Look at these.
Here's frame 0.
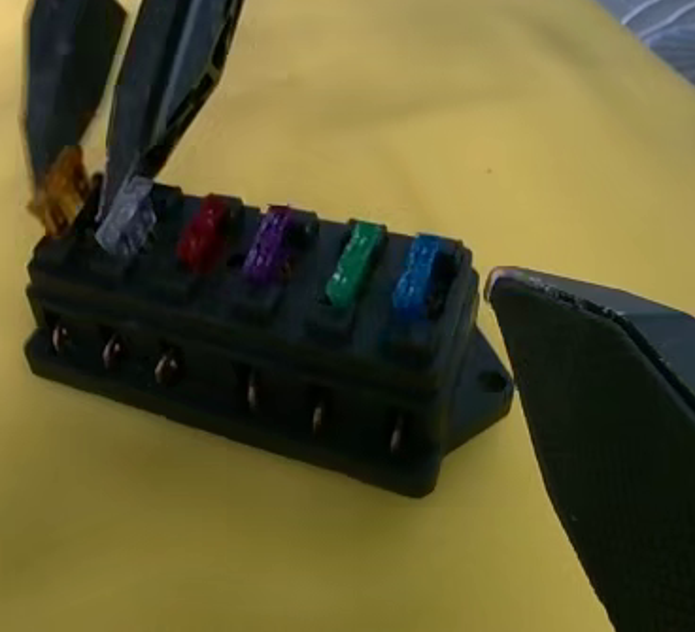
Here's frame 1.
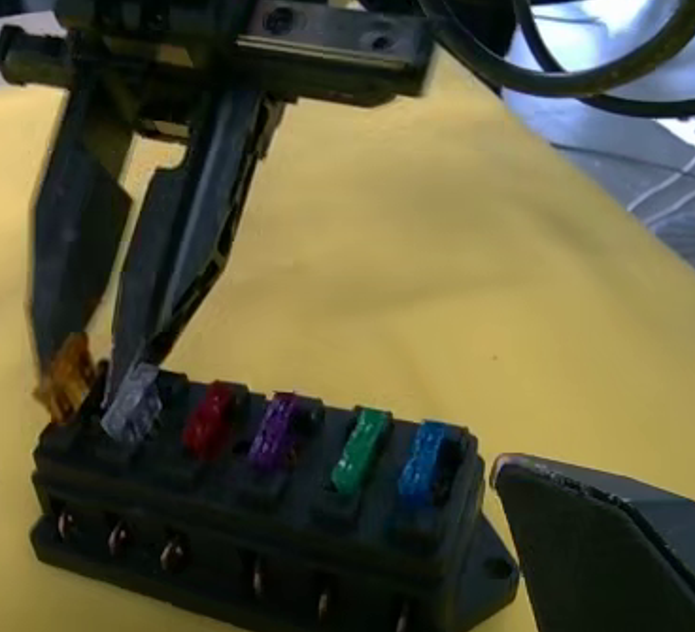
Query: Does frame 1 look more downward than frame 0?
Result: No
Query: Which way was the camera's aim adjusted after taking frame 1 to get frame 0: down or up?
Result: Down
